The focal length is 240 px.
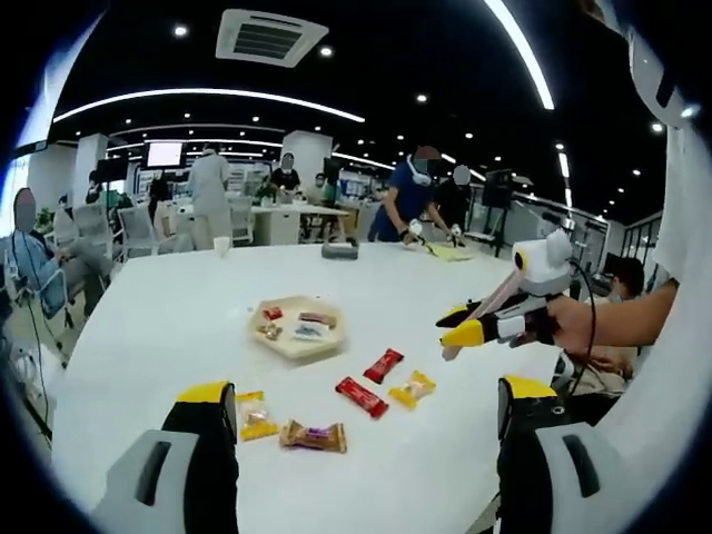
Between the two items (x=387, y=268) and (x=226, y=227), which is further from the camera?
(x=226, y=227)

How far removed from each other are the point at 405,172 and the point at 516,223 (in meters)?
4.92

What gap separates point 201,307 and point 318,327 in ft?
1.00

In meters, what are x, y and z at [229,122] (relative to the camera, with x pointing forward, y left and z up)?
(4.178, 3.203, 3.638)

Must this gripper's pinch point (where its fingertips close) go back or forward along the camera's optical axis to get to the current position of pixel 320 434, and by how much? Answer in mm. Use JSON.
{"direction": "forward", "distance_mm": 113}

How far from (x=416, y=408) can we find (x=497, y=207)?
2035mm

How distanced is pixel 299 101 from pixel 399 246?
11.431 feet

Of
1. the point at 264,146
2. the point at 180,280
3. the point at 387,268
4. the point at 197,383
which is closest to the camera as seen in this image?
the point at 197,383

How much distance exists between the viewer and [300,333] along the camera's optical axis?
45.1cm

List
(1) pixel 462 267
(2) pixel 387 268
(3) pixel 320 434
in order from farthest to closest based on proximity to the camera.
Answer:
(1) pixel 462 267 → (2) pixel 387 268 → (3) pixel 320 434

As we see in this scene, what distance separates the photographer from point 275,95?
2836 millimetres

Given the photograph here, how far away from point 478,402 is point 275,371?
358 millimetres

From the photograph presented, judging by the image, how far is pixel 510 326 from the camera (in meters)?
0.22

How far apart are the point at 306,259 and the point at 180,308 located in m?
0.57

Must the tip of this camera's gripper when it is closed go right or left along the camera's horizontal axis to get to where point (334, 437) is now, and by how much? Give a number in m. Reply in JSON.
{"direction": "left", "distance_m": 0.032}

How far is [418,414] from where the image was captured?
30.9 cm

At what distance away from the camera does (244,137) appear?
510.9 cm

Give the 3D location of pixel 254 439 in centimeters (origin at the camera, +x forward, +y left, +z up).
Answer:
(22.2, 13.8, -21.2)

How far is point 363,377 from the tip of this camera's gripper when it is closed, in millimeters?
286

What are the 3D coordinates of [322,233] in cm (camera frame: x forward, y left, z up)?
(410.3, 71.0, 71.3)

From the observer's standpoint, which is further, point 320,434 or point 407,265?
point 407,265

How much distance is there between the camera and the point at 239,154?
212.20 inches

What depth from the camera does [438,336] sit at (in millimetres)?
535

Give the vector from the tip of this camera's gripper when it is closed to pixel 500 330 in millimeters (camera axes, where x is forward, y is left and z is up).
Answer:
(98, -154, -13)

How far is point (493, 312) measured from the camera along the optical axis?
24.7cm

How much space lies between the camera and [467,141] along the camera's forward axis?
4206 mm
